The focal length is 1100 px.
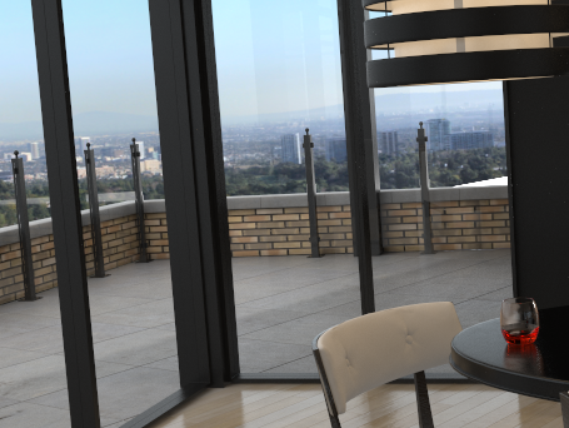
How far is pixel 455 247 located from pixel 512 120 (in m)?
0.66

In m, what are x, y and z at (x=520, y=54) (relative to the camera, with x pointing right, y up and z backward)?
(0.53, 0.36, -2.45)

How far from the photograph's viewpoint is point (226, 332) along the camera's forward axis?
5.59 m

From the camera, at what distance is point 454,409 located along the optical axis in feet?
15.8

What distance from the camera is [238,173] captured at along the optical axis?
5531mm

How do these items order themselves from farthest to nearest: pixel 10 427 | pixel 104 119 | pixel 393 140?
pixel 393 140 → pixel 104 119 → pixel 10 427

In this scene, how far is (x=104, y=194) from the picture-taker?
4.76m

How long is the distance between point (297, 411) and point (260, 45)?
1.76 m

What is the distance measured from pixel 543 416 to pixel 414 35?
2.60m

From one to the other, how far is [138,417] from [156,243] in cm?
80

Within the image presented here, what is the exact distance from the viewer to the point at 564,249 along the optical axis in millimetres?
5058

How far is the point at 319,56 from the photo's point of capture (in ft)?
17.5

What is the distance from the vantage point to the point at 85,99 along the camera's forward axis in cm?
464

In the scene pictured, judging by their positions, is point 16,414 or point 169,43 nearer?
point 16,414

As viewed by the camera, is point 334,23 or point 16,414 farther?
point 334,23

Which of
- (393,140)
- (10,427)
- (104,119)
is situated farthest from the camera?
(393,140)

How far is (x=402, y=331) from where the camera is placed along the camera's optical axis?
304cm

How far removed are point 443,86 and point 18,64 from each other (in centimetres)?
197

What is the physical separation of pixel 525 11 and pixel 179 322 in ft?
10.7

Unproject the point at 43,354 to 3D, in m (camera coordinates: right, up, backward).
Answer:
(-0.91, -0.53, -4.29)

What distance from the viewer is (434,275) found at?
5270mm

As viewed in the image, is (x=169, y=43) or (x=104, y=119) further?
(x=169, y=43)

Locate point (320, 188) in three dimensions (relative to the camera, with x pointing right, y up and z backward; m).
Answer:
(0.18, 0.13, -5.40)
